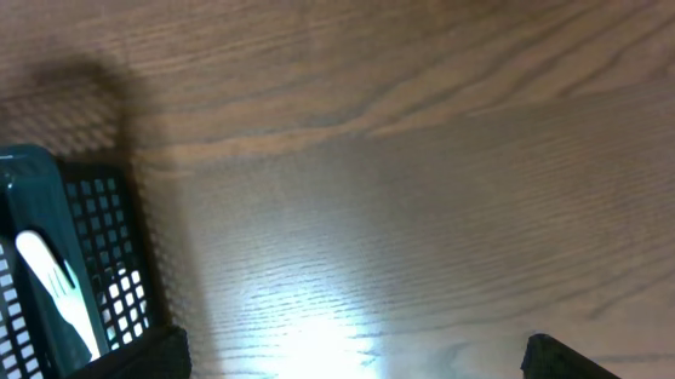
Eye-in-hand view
Lateral offset direction of the white fork at (63, 291) relative to the TCP: left or right? Use a full sentence.

The side of the gripper that the white fork at (63, 291) is on is the left.

how far is the white fork at (63, 291) in front of gripper along the direction its pointing
I need it in m. Use a full sentence.

Ignoring sideways offset, the white fork at (63, 291) is ahead of the fingertips along the gripper's pointing direction by 0.186 m.

